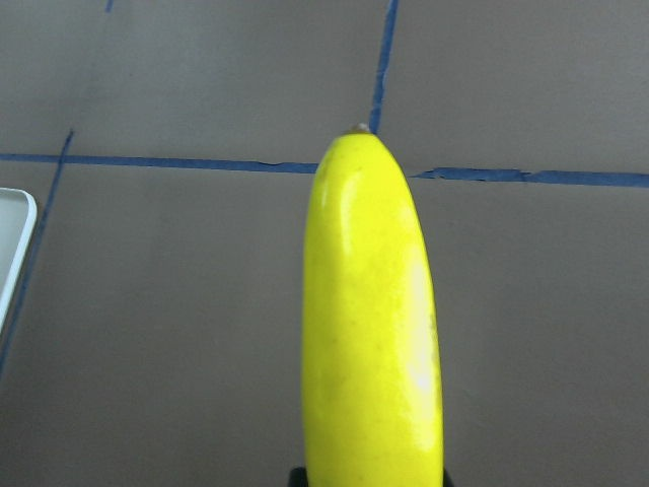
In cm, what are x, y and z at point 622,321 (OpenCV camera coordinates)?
(19.2, 5.1, 30.4)

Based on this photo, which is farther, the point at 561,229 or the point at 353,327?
the point at 561,229

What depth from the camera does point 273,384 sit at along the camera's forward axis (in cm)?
40.4

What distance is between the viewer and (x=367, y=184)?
0.439 feet

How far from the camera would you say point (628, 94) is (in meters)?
0.34

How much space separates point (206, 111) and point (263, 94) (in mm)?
76

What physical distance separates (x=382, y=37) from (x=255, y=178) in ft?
0.60

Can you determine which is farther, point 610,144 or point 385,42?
point 385,42

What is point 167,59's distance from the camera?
1.915ft

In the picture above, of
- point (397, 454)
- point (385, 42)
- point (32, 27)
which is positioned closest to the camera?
point (397, 454)

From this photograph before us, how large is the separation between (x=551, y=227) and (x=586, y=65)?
13.0cm

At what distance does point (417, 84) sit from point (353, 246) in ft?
1.09

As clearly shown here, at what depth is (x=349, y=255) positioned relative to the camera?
0.12 meters

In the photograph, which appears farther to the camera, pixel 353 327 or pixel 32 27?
pixel 32 27

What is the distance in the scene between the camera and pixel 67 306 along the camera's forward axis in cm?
54.7

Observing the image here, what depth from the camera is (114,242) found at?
1.771 feet

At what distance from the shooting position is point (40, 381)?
535 mm

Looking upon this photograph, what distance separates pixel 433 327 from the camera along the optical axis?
12.4cm

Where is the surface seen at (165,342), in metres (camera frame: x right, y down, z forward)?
(-0.160, 0.100, 0.468)

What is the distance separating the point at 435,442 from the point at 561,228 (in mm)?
266

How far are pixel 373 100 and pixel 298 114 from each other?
80 millimetres

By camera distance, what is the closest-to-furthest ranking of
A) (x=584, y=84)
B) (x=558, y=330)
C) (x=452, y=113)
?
1. (x=558, y=330)
2. (x=584, y=84)
3. (x=452, y=113)

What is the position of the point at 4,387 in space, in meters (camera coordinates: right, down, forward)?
(-0.385, 0.174, 0.560)
